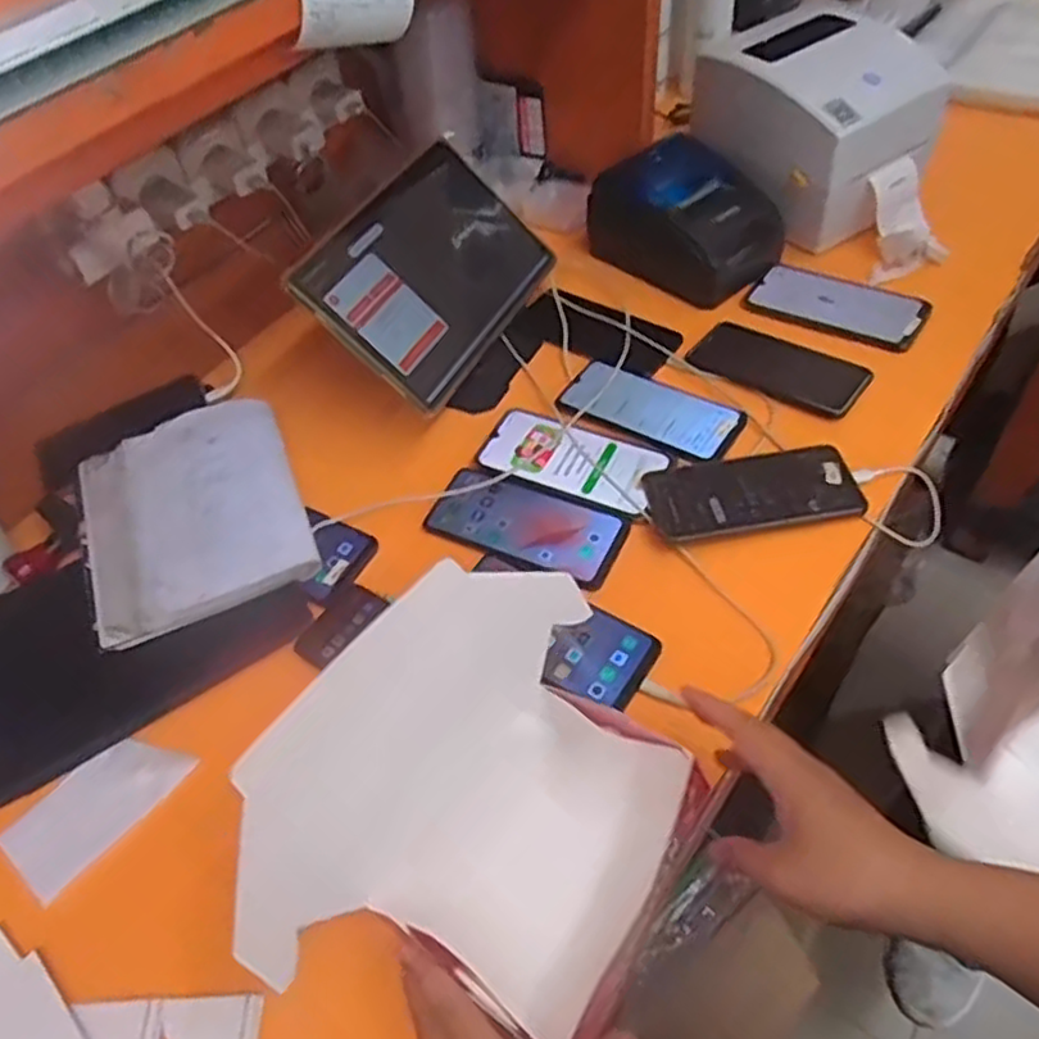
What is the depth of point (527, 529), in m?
0.687
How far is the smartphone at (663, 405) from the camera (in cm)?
75.3
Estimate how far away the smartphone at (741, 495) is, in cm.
67.8
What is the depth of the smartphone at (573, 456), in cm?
72.9
